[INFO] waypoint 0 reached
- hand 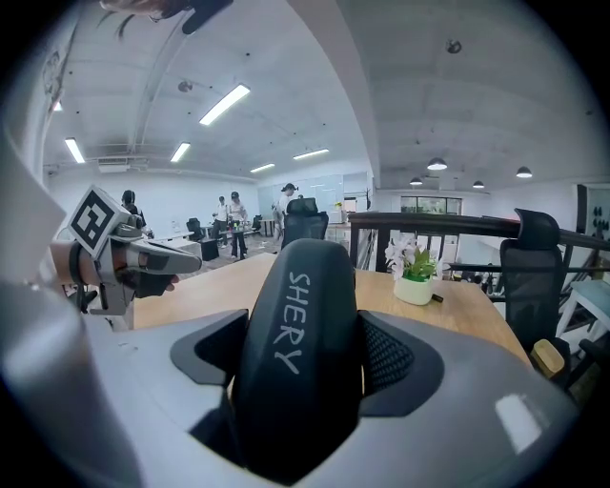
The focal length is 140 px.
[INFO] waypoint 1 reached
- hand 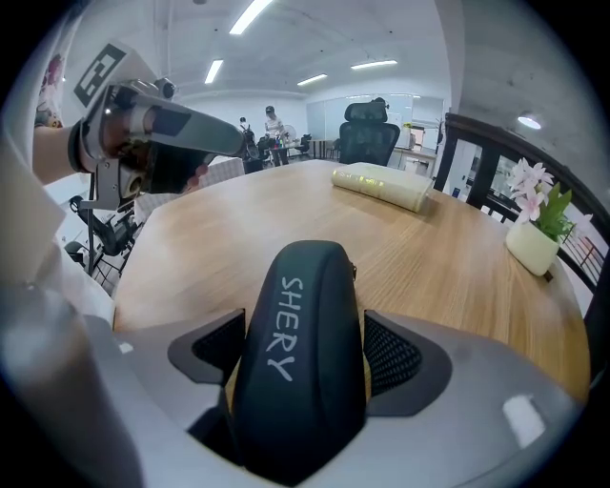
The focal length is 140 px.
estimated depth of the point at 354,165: 0.4 m
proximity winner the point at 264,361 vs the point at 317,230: the point at 264,361
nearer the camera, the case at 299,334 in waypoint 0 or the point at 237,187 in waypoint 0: the case at 299,334 in waypoint 0
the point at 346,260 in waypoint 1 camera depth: 0.1 m
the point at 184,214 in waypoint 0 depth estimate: 4.2 m
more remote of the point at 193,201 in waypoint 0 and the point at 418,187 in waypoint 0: the point at 418,187 in waypoint 0
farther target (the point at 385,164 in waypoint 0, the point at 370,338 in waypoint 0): the point at 385,164 in waypoint 0
